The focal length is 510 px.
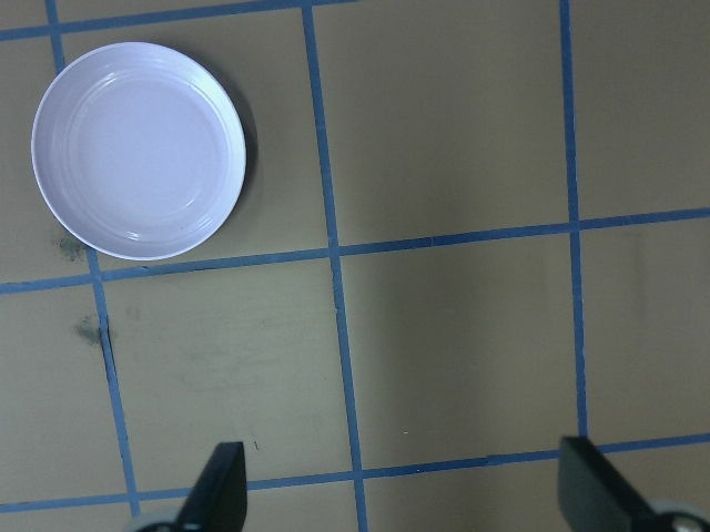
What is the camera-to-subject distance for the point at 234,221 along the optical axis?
0.509 m

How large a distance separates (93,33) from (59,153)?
0.389ft

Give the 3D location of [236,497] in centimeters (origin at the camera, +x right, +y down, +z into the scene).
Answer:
(-3.3, 6.1, 13.4)

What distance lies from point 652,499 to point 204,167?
584mm

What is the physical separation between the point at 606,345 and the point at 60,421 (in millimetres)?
574

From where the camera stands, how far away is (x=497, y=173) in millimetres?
504

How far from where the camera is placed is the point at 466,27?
1.593 feet

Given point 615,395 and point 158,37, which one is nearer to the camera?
point 158,37

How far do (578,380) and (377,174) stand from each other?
0.977 ft

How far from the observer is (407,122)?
0.497 meters

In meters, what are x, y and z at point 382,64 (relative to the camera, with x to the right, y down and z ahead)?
(0.020, -0.189, 0.490)

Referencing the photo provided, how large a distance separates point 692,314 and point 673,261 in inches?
2.37

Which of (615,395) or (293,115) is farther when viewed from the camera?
(615,395)

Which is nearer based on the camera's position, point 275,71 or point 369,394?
point 275,71

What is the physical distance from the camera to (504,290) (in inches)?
20.45

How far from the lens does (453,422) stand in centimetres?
53.8

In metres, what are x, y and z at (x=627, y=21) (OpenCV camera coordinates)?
(0.253, -0.230, 0.485)

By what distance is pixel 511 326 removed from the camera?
52.4 centimetres

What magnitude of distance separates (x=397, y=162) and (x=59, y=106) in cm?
32.2

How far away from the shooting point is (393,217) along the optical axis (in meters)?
0.509

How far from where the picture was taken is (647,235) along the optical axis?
0.512 meters
